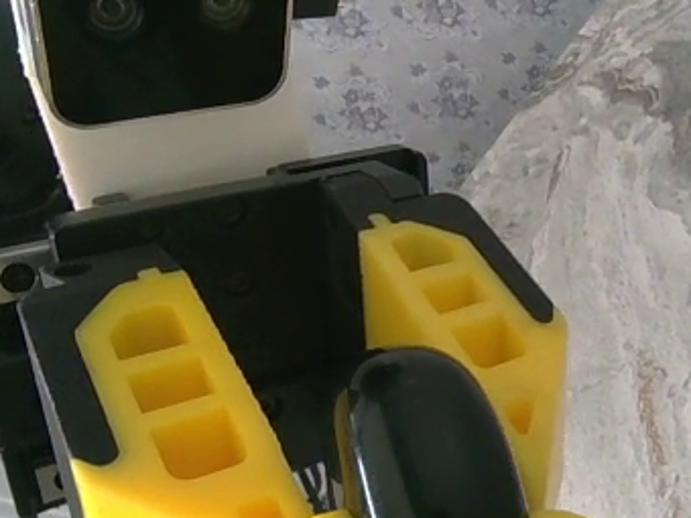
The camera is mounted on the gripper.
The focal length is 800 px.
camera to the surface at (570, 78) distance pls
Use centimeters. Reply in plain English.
Close to 63.6 cm.

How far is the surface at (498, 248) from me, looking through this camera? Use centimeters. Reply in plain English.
Estimated at 14.8 cm.

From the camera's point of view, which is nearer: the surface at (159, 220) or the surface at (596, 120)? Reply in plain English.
It's the surface at (159, 220).

